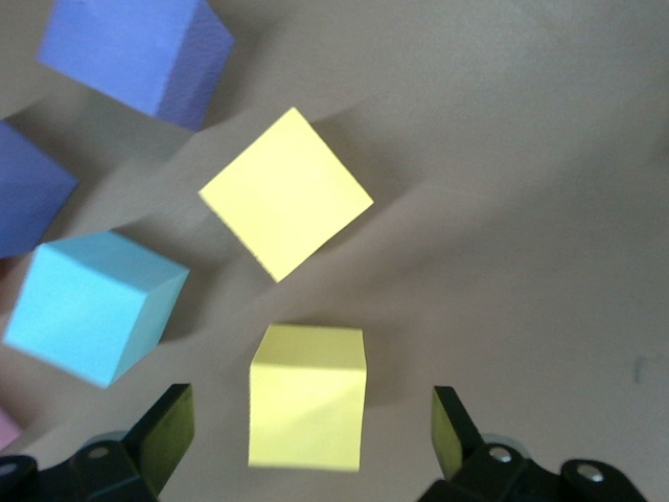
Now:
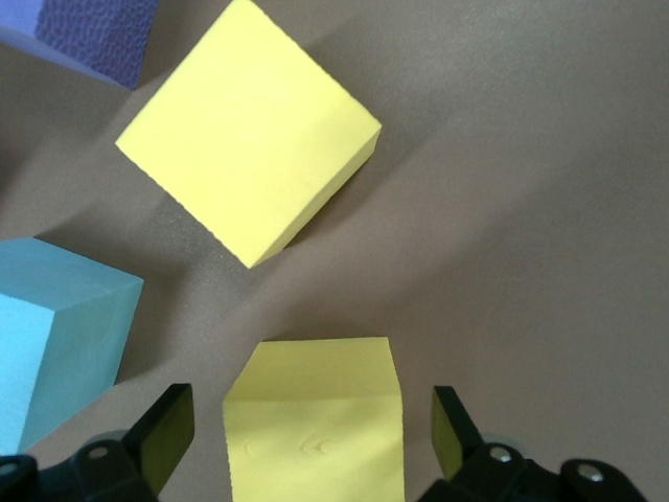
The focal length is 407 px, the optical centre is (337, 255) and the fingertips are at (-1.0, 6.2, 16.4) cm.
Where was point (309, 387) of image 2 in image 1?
[306, 360]
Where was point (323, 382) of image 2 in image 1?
[316, 357]
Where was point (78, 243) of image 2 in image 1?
[144, 237]
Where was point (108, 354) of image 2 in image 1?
[160, 322]
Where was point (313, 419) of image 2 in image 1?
[307, 381]
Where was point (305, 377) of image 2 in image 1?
[304, 352]
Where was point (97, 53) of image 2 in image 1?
[182, 115]
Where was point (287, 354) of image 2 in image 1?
[291, 334]
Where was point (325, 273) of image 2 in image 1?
[323, 280]
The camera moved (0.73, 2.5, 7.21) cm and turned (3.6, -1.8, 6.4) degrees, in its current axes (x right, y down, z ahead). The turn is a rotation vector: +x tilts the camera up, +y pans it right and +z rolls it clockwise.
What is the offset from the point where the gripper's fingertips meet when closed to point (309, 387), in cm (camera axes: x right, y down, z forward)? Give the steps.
Match in image 1: (306, 360)
Lens distortion: small
With the camera's turn undone = (306, 360) rotated by (-3.6, 1.8, -6.4) degrees = (332, 390)
Shift in x = 332 - 309 = 23 px
Pixels from centre = 332 - 337 = -5 px
Depth = (focal length * move right - pixels from centre * move ahead) / shift = (407 * 0.73 - (-5) * 7.21) / 23 = (297.11 - (-36.05)) / 23 = 333.16 / 23 = 14.5 cm
Right of the camera = (x - centre x) * depth / focal length = (309 - 337) * 14.5 / 407 = -1.0 cm
Down from the camera = (y - centre y) * depth / focal length = (387 - 255) * 14.5 / 407 = 4.7 cm
Offset = (right, down, depth) - fingertips = (-1.0, 4.7, 14.5) - (-1.0, 6.2, 16.4) = (0.0, -1.5, -1.9) cm
If I closed now, would that point be between the fingertips? maybe
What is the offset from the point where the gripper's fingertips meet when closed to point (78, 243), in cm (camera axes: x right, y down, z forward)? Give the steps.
Match in image 1: (144, 237)
Lens distortion: small
With the camera's turn undone = (144, 237) rotated by (-3.6, 1.8, -6.4) degrees = (160, 283)
Shift in x = 160 - 78 = 82 px
Pixels from centre = 160 - 337 = -177 px
Depth = (focal length * move right - pixels from centre * move ahead) / shift = (407 * 0.73 - (-177) * 7.21) / 82 = (297.11 - (-1276.17)) / 82 = 1573.28 / 82 = 19.2 cm
Right of the camera = (x - centre x) * depth / focal length = (78 - 337) * 19.2 / 407 = -12.2 cm
Down from the camera = (y - centre y) * depth / focal length = (243 - 255) * 19.2 / 407 = -0.6 cm
Offset = (right, down, depth) - fingertips = (-12.2, -0.6, 19.2) - (-1.0, 6.2, 16.4) = (-11.2, -6.8, 2.8) cm
If I closed now, would that point be between the fingertips? no
